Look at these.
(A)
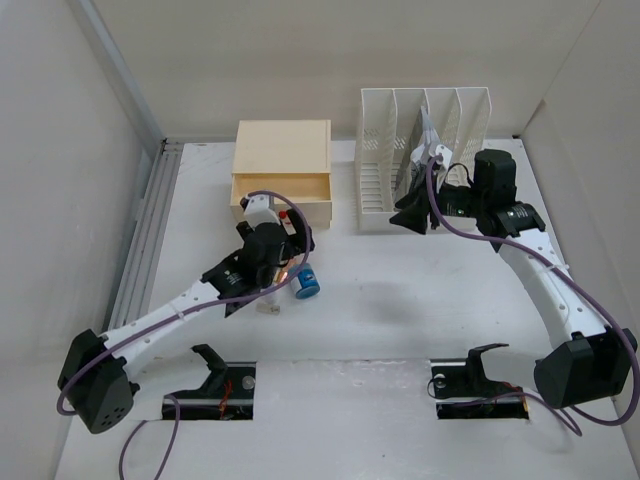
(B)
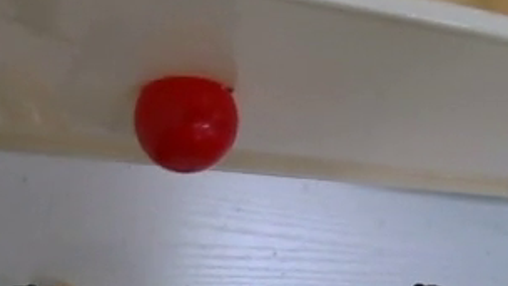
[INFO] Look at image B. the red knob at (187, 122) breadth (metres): 0.019
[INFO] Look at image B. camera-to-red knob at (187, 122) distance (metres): 0.113
